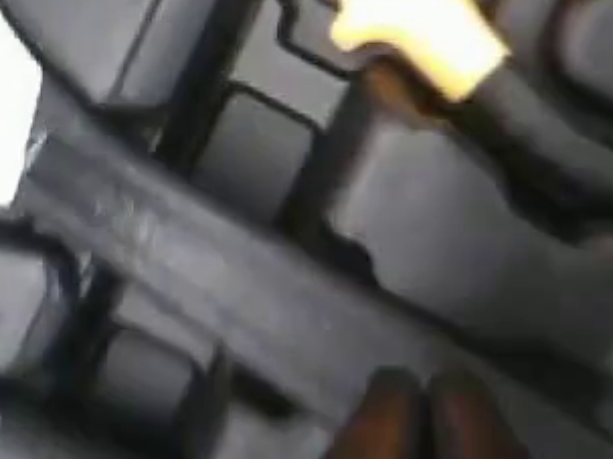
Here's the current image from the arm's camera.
The estimated depth of the spot at [286, 126] from the camera is 0.164 m.
Relative to the camera, the spot at [565, 160] sits at a depth of 0.148 m.
The spot at [429, 433] is at a depth of 0.100 m.
In the real scene, the spot at [452, 85] and the spot at [555, 126] are separated by 0.017 m, point to point.
The camera depth at the spot at [452, 85] is 0.151 m.
